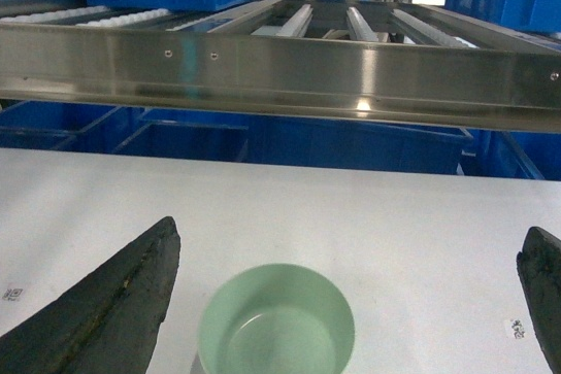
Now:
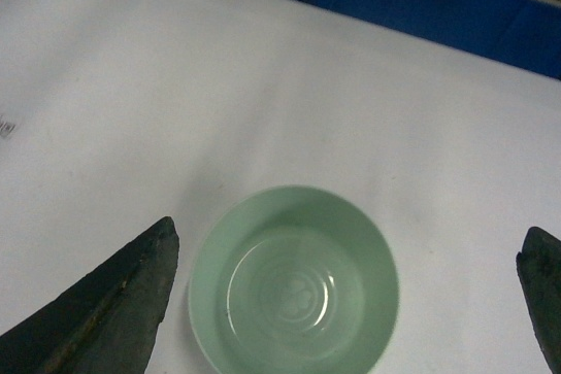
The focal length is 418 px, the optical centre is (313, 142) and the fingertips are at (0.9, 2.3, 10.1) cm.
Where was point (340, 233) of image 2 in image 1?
[304, 300]
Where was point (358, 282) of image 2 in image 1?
[325, 334]
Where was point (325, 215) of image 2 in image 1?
[289, 288]
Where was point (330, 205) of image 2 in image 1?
[292, 277]
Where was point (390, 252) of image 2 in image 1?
[344, 299]
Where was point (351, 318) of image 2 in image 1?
[324, 361]
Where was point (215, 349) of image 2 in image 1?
out of view
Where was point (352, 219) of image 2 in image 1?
[310, 284]
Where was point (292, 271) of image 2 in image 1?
[272, 339]
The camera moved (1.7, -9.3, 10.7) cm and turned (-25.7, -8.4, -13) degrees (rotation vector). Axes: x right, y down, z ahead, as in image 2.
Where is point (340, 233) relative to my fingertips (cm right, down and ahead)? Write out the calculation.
Same point in image 1: (304, 300)
Lens distortion: small
Corrected for the turn = (304, 300) rotated by (25.7, 8.4, 13) degrees = (352, 108)
Parallax in y = 108 - 233 = -125 px
Pixels from centre = 108 - 142 = -34 px
Depth = (focal length * move down - pixels from centre * move ahead) / parallax = (418 * (-9.3) - (-34) * 10.7) / (-125) = (-3887.4 - (-363.8)) / (-125) = -3523.6 / (-125) = 28.2 cm
Right of the camera = (x - centre x) * depth / focal length = (340 - 313) * 28.2 / 418 = 1.8 cm
Down from the camera = (y - centre y) * depth / focal length = (233 - 142) * 28.2 / 418 = 6.1 cm
From the fingertips = (right, down, depth) - fingertips = (1.8, 6.1, 28.2) - (0.9, 2.3, 10.1) = (0.9, 3.8, 18.1) cm
Is that point where the fingertips would close? no
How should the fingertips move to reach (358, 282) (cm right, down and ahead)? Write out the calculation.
Same point in image 1: (325, 334)
Lens distortion: small
Corrected for the turn = (325, 334) rotated by (25.7, 8.4, 13) degrees = (364, 141)
Parallax in y = 141 - 282 = -141 px
Pixels from centre = 141 - 142 = -1 px
Depth = (focal length * move down - pixels from centre * move ahead) / parallax = (418 * (-9.3) - (-1) * 10.7) / (-141) = (-3887.4 - (-10.7)) / (-141) = -3876.7 / (-141) = 27.5 cm
Right of the camera = (x - centre x) * depth / focal length = (358 - 313) * 27.5 / 418 = 3.0 cm
Down from the camera = (y - centre y) * depth / focal length = (282 - 142) * 27.5 / 418 = 9.2 cm
From the fingertips = (right, down, depth) - fingertips = (3.0, 9.2, 27.5) - (0.9, 2.3, 10.1) = (2.1, 6.9, 17.4) cm
Is that point where the fingertips would close? no
